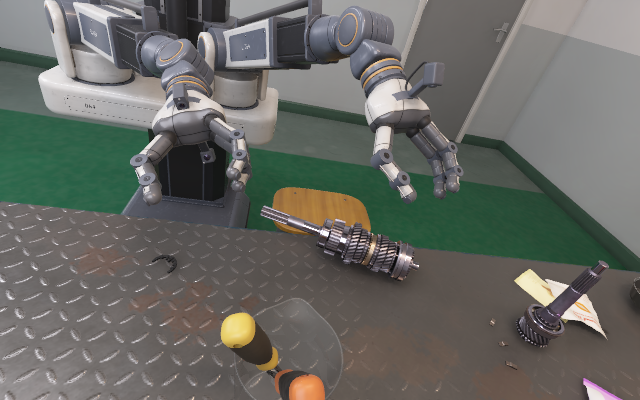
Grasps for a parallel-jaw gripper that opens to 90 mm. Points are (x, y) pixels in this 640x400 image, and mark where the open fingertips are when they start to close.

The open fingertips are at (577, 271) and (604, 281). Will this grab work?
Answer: Yes

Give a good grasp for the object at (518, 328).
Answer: [[578, 269], [602, 285]]

